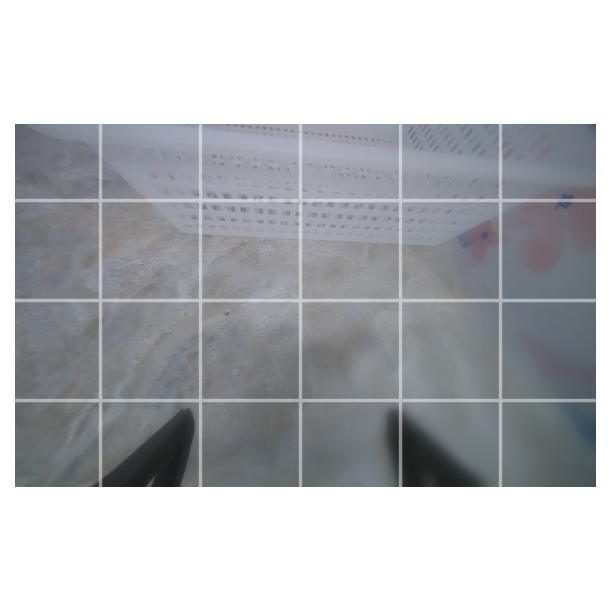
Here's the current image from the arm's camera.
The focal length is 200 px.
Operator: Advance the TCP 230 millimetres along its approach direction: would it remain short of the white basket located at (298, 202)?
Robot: no
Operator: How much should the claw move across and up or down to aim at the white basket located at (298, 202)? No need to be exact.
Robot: right 2 millimetres, up 84 millimetres
